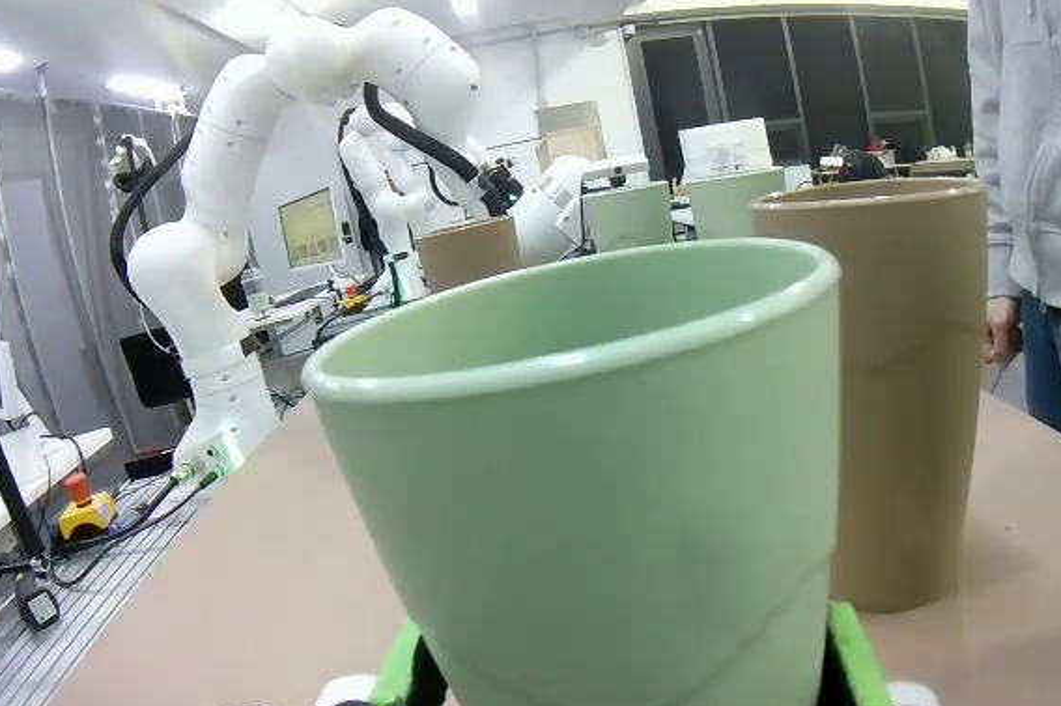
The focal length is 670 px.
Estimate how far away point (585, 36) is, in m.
5.312
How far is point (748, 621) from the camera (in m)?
0.078
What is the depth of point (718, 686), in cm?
8.0
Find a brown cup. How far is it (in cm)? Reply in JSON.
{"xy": [905, 236], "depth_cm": 18.3}
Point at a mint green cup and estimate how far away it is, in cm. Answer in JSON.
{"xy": [583, 449], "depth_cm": 6.4}
